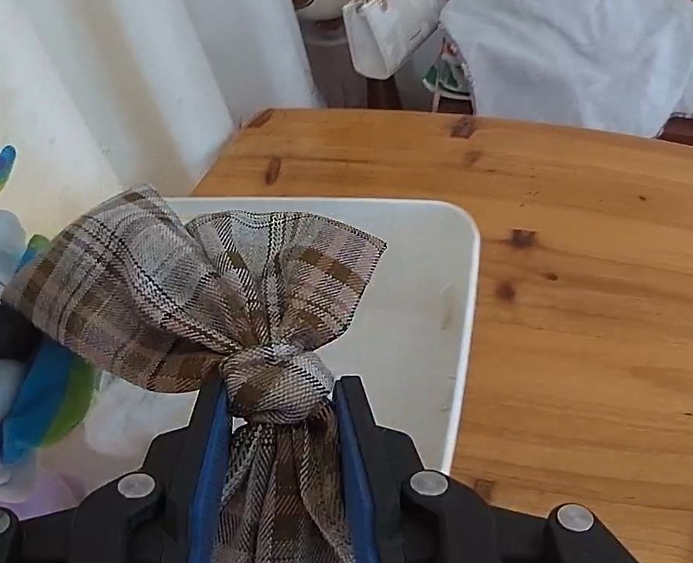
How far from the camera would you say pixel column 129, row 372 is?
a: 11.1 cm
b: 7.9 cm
a: 11.1 cm
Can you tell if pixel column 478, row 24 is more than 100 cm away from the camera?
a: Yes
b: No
b: No
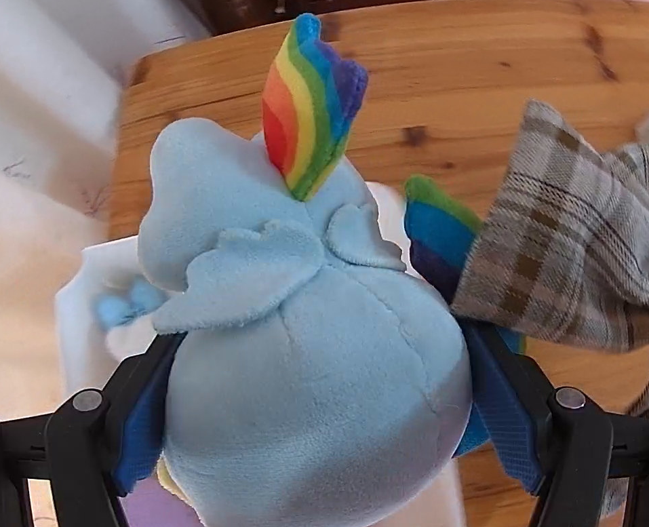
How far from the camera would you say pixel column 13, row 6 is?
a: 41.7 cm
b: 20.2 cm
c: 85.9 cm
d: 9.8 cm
b: 20.2 cm
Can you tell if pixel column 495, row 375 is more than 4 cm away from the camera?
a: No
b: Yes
b: Yes
